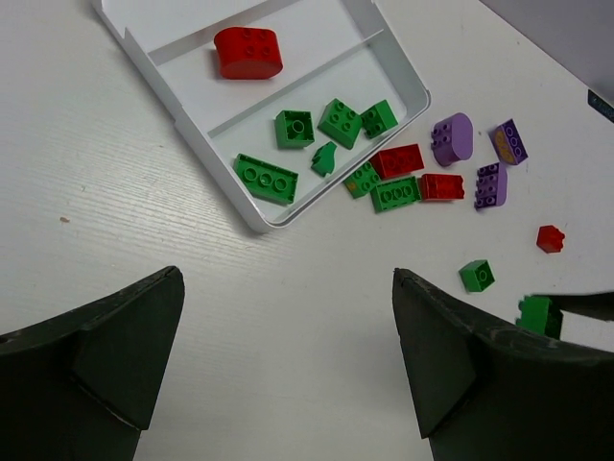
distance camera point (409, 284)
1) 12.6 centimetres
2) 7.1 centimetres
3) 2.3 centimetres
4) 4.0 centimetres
1)
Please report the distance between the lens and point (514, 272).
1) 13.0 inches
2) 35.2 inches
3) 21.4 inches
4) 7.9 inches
3)
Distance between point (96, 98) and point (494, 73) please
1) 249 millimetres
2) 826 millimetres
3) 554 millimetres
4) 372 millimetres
3)
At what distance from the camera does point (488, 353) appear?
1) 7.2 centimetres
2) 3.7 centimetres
1)
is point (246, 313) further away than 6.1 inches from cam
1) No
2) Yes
2)
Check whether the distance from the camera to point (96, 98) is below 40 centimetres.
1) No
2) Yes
2)
